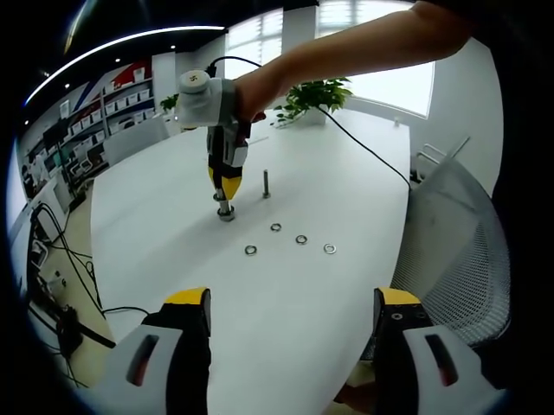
- Range to point <318, 119> in cm? No need to be exact.
- approx. 97 centimeters
- how far is it the large bolt @ <226, 212> to the small bolt @ <266, 183>
(in cm) No need to be exact.
- approx. 10 centimeters
- How much farther than the small bolt @ <266, 183> is point <420, 174> from the camera in cm? No need to be exact.
- approx. 91 centimeters
- How big is the depth gap between point <171, 79> and point <356, 215> in cm? No need to be exact.
- approx. 230 centimeters
- Depth to the large bolt @ <226, 212>, please. (in cm) No need to be exact.
- approx. 31 centimeters
- Camera distance of point <357, 156> in cm? No need to be exact.
- approx. 60 centimeters
- Give me the depth of point <224, 64>. (in cm) No need to be exact.
- approx. 285 centimeters
